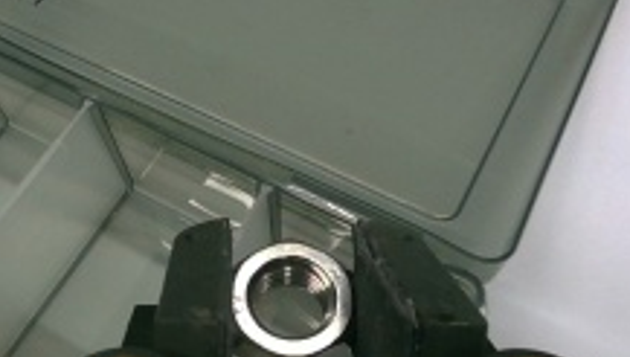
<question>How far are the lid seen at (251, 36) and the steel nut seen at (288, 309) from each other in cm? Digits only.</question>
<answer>13.1</answer>
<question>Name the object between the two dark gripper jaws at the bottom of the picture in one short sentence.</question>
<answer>It is a shiny metal ring with a threaded hole, like a nut.</answer>
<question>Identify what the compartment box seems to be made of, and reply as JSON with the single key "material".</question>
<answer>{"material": "plastic"}</answer>
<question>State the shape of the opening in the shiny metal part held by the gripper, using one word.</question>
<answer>Round</answer>
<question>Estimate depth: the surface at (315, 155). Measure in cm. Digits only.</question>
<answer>18.3</answer>
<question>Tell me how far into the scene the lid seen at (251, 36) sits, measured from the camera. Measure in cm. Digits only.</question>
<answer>20.6</answer>
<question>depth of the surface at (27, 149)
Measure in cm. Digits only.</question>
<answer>18.6</answer>
